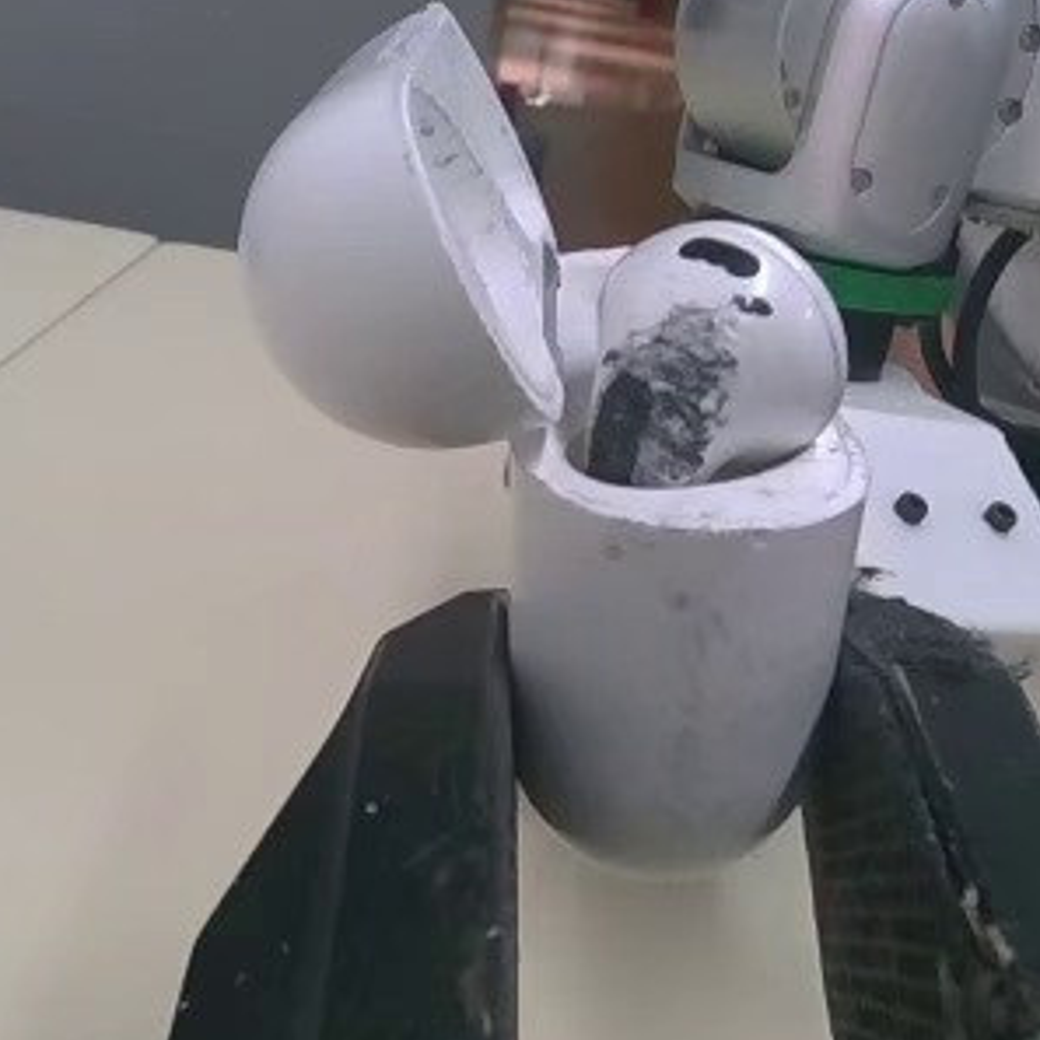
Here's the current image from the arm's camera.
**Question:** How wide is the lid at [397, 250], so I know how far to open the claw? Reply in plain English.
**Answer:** It's about 19mm across.

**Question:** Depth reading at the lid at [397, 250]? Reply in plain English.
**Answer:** 73mm, roughly.

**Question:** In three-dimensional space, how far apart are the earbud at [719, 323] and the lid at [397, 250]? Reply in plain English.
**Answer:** Close to 18mm.

